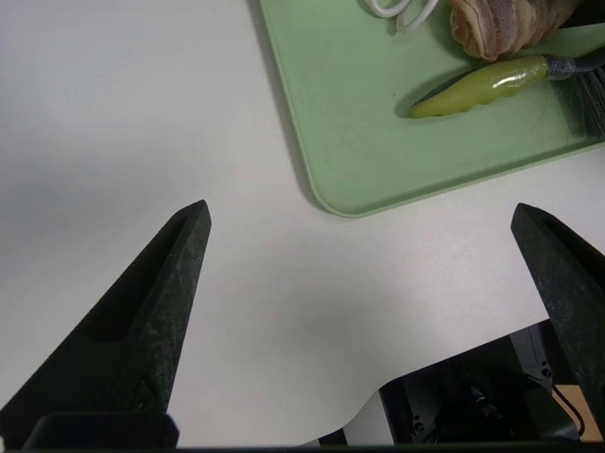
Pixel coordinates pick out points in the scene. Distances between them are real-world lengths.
What is the Euclidean distance between the spot at pixel x=314, y=152 and the spot at pixel x=230, y=227? Tell me briefly.
They're about 3.4 inches apart.
the depth at the spot at pixel x=176, y=384? Tell me briefly.
I'd estimate 12.3 inches.
Where in the image do you see a green-handled brush, and how far from the camera (in inches)? If it isn't there, say N/A.
x=496, y=82, 12.0 inches
